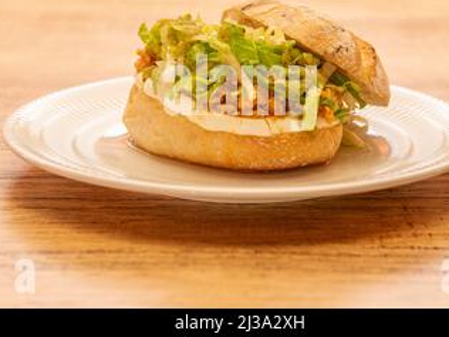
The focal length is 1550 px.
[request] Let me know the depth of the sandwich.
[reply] 0.796 m.
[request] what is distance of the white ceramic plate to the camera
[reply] 0.801 m.
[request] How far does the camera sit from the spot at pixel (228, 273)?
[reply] 0.681 m.
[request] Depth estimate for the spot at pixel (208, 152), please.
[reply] 0.787 m.
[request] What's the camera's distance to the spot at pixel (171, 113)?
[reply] 0.802 m.
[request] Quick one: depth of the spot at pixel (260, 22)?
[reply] 0.818 m.
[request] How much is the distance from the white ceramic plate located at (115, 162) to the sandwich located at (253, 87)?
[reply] 0.081 m.
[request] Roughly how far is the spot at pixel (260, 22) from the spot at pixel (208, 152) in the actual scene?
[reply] 0.079 m.
